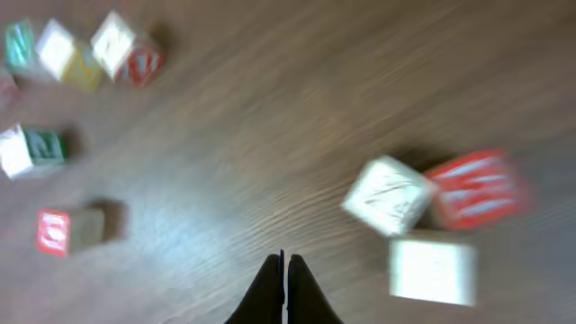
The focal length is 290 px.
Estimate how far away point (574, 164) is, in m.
0.149
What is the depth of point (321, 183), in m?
0.187
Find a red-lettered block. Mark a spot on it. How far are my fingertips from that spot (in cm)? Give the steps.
Where the fingertips would meet: at (284, 268), depth ≈ 9.5 cm
Red-lettered block: at (481, 196), depth ≈ 13.4 cm
Forward = object depth - fingertip depth = 13.4 - 9.5 = 3.9 cm
Right of the fingertips ≈ 9.1 cm
Down from the fingertips ≈ -1.8 cm
Straight-line distance = √(forward² + right² + down²) = √(3.9² + 9.1² + (-1.8)²) = 10.1 cm
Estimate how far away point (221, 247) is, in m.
0.206
